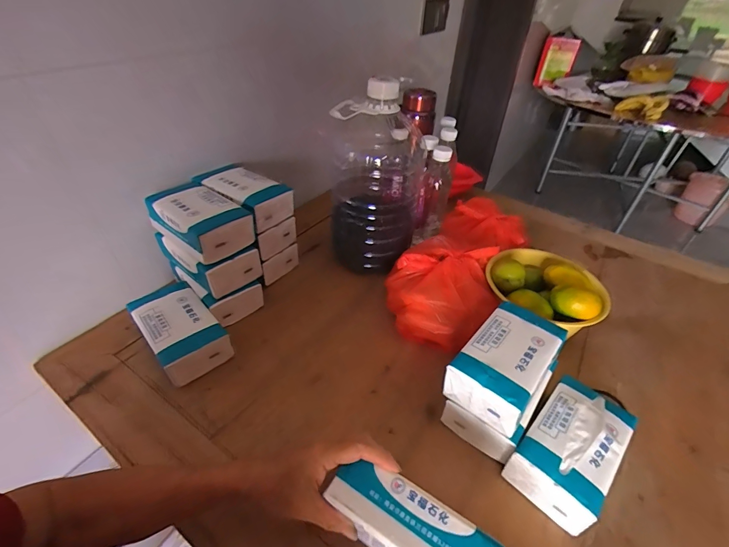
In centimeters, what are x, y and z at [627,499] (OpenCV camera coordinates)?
(30.8, 26.6, 42.2)

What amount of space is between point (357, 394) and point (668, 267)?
76.7 centimetres

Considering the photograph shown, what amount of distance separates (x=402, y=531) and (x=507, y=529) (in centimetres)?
15.3

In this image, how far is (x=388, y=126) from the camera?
2.221 feet

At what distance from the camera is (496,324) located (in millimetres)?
465

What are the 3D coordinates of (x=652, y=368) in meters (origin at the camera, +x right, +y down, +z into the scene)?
(0.464, 0.154, 0.579)

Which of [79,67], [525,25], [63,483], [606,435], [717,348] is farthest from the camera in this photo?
[525,25]

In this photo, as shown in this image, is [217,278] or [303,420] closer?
[303,420]

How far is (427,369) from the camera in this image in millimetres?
541

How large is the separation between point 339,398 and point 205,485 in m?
0.204

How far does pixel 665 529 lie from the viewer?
0.399 meters

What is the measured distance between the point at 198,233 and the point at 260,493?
1.093ft

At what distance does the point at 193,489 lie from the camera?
334mm

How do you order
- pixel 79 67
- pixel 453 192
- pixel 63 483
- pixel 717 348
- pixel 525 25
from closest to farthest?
pixel 63 483 < pixel 79 67 < pixel 717 348 < pixel 453 192 < pixel 525 25

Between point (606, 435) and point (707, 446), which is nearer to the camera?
point (606, 435)

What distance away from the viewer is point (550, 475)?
0.384 meters

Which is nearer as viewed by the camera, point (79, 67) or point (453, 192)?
point (79, 67)

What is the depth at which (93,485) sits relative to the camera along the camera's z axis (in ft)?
1.093

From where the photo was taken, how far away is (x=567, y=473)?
383mm

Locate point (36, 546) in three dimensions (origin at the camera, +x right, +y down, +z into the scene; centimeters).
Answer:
(-26.6, 22.2, 29.2)

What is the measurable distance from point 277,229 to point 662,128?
7.899ft

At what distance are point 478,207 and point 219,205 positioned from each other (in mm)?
534

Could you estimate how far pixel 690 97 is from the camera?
6.373 ft
